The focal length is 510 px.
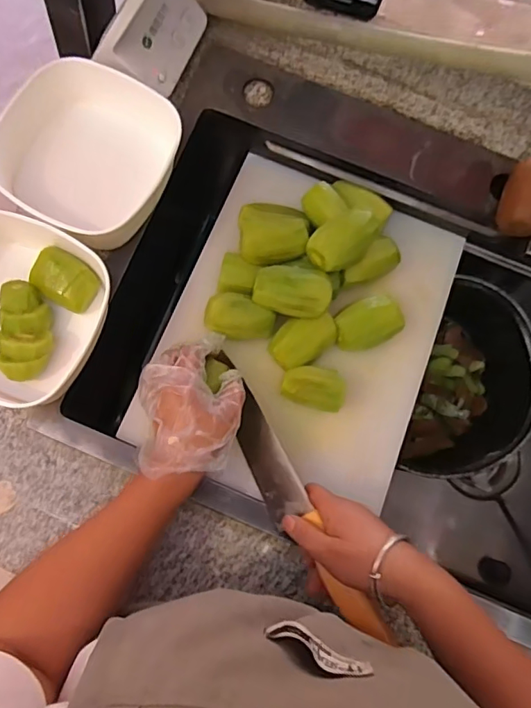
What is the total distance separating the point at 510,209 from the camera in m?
0.556

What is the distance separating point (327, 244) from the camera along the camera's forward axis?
51.3 centimetres

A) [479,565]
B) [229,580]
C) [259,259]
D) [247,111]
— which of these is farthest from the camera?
[479,565]

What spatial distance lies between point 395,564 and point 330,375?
0.182m

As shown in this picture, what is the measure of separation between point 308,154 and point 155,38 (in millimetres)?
196

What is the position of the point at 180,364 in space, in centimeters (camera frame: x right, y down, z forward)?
(-7.8, 1.0, 44.8)

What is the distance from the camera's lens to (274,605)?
33.5 centimetres

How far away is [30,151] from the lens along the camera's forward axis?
491 mm

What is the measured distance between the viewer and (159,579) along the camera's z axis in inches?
17.57

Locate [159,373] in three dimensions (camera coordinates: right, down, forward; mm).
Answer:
(-97, 18, 446)

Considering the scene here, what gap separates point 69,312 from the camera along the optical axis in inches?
18.56

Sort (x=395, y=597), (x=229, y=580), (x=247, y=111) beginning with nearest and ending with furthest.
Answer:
(x=395, y=597)
(x=229, y=580)
(x=247, y=111)

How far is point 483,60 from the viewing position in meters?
0.493

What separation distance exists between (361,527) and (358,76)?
47.4cm

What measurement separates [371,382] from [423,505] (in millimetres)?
283

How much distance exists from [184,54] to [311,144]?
0.532 ft

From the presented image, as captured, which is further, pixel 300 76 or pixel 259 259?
pixel 300 76

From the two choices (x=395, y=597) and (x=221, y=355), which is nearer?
(x=395, y=597)

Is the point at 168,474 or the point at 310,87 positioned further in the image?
the point at 310,87

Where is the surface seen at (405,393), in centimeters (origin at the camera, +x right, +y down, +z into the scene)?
(13.8, 4.3, 55.2)

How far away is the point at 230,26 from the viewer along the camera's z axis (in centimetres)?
57.6

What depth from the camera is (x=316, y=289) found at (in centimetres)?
49.6

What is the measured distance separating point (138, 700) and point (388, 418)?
15.54 inches
